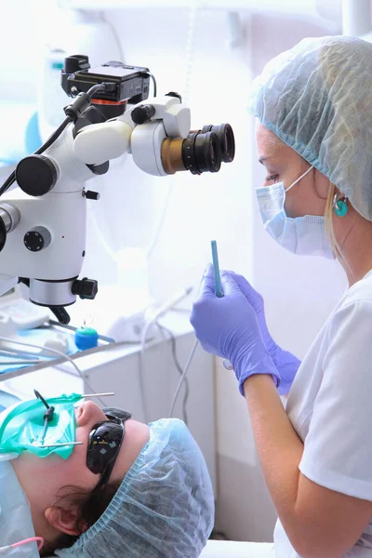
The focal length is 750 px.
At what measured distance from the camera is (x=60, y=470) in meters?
1.32

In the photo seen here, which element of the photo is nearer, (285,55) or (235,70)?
(285,55)

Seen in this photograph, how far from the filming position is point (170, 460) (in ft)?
4.44

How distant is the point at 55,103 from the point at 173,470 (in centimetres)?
141

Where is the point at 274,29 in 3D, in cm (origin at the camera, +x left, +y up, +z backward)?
(-25, 69, -209)

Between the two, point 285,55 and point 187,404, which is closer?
point 285,55

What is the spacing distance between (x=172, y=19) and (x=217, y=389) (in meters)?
1.23

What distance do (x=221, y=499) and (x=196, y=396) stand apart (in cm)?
45

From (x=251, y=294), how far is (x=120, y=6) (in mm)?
1153

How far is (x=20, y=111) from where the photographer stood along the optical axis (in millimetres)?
2658

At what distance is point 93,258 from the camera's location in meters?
2.83

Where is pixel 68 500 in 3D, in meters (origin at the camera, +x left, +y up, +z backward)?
(0.20, -0.39, -1.31)

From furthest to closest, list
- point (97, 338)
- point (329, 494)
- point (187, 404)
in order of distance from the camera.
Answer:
point (187, 404) > point (97, 338) > point (329, 494)

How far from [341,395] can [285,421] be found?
0.16 m

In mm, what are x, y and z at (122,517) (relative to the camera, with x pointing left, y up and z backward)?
(108, -405, -1281)

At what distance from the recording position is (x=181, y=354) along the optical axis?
2.41 meters

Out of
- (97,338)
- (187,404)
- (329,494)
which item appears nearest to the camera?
(329,494)

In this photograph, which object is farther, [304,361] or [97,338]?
[97,338]

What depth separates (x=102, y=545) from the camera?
1281 millimetres

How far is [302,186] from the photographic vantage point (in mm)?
1268

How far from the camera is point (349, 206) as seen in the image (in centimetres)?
122

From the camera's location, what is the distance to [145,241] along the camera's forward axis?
2668 millimetres

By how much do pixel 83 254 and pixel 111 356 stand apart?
886mm
